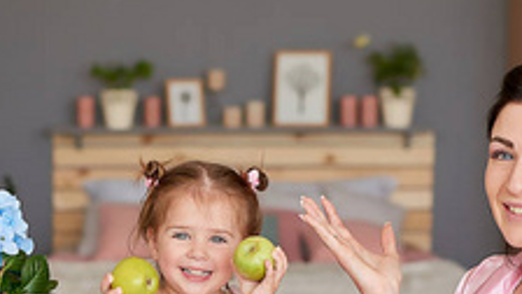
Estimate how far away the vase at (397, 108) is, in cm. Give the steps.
Edge pixels: (404, 87), (404, 130)
Physical size ≈ 21.1 cm
Size in the image = 130 - 87 = 43 px
Focal length ≈ 1260 px
Depth = focal length * physical size / size in the image = 1260 * 21.1 / 43 = 618.3 cm
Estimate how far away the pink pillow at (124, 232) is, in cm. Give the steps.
Edge pixels: (116, 203), (116, 262)
Physical size ≈ 26.5 cm
Size in the image = 262 - 203 = 59 px
Depth = focal length * physical size / size in the image = 1260 * 26.5 / 59 = 565.9 cm
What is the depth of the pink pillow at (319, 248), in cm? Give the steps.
Edge pixels: (302, 237), (381, 233)
Physical size ≈ 35.3 cm
Size in the image = sqrt((381 - 302)^2 + (237 - 233)^2) = 79 px
Depth = focal length * physical size / size in the image = 1260 * 35.3 / 79 = 563.0 cm
